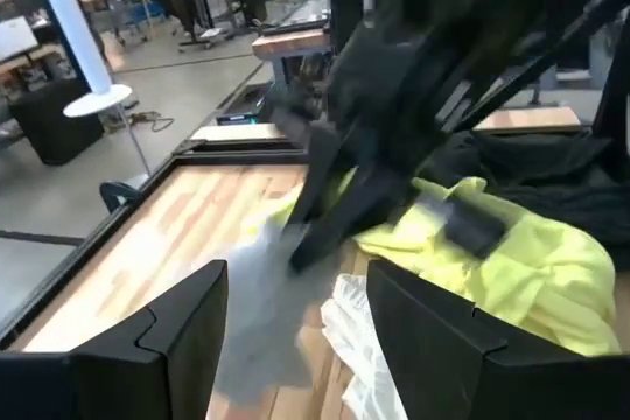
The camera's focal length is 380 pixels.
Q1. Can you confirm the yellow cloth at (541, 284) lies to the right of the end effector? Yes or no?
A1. Yes.

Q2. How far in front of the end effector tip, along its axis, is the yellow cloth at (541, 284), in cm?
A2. Roughly 16.9 centimetres.

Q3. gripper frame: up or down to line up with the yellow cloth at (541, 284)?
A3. Down.

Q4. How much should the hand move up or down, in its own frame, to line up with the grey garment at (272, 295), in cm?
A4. 6.2 centimetres down.

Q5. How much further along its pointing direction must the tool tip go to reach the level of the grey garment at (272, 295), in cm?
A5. Roughly 8.9 centimetres.

